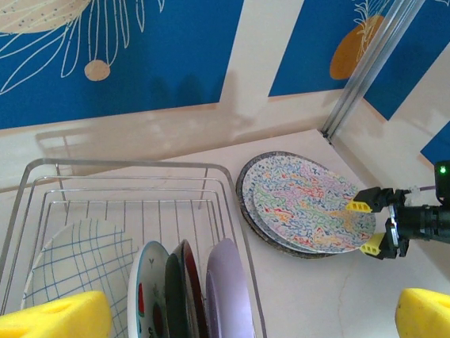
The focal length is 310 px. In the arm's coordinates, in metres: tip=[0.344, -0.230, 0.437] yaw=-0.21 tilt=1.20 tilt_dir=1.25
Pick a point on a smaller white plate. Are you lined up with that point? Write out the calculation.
Smaller white plate: pixel (228, 305)
Where the gripper would land if it went straight down: below the picture
Error right in the picture ≈ 0.038 m
Error up in the picture ≈ 0.090 m
Picture right, in the arm's axes = (cos(yaw), sin(yaw)) = (cos(-0.21), sin(-0.21)) = (0.978, -0.208)
Picture up, in the arm's axes = (-sin(yaw), cos(yaw)) = (0.208, 0.978)
Move = error right × picture right + error up × picture up = 0.038 × (0.978, -0.208) + 0.090 × (0.208, 0.978) = (0.056, 0.080) m
Goal = tip + move = (0.344, -0.230) + (0.056, 0.080) = (0.400, -0.150) m
Distance to move = √(0.056² + 0.080²) = 0.098 m
Lined up (within 0.02 m)? 0.098 ≥ 0.02, so no
